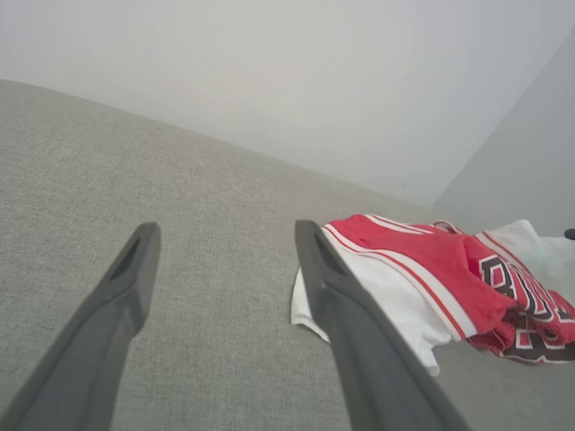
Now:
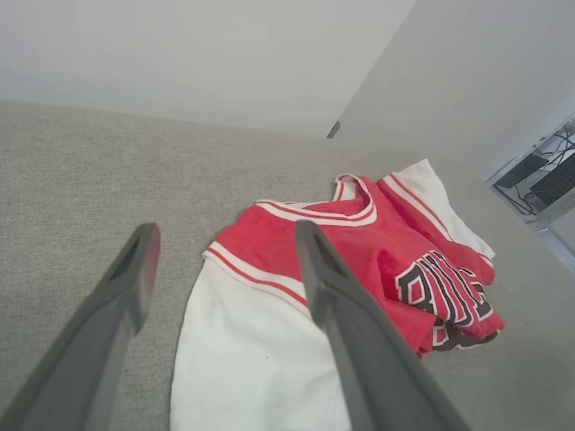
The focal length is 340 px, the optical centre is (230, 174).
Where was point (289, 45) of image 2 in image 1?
[395, 123]
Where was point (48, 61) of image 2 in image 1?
[205, 109]
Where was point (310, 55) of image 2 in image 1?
[413, 135]
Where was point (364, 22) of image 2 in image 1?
[467, 111]
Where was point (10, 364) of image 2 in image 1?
[194, 241]
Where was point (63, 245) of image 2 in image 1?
[226, 195]
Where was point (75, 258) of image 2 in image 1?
[233, 204]
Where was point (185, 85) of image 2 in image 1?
[300, 144]
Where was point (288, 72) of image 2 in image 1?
[392, 147]
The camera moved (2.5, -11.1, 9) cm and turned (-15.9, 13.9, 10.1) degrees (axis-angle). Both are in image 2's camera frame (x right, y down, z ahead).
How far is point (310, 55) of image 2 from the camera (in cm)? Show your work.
In image 1: (413, 135)
Lens distortion: small
Corrected for the turn = (413, 135) rotated by (15.9, -13.9, -10.1) degrees = (310, 17)
Parallax in y = 17 − 55 = -38 px
Pixels from centre = 17 − 174 = -157 px
Depth = (focal length × move down − pixels from centre × move ahead) ÷ parallax = (340 × (-11.1) − (-157) × 9) ÷ (-38) = (-3774 − (-1413)) ÷ (-38) = -2361 ÷ (-38) = 62.1 cm
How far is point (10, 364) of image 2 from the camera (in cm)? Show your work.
In image 1: (194, 241)
Lens distortion: too large to triangulate
Depth ≈ 17.4 cm
